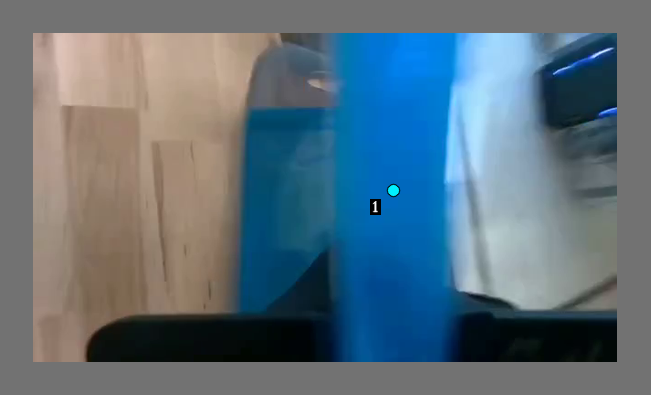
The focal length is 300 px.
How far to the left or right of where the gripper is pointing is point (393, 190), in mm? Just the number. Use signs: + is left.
-4
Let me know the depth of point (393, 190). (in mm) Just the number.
65
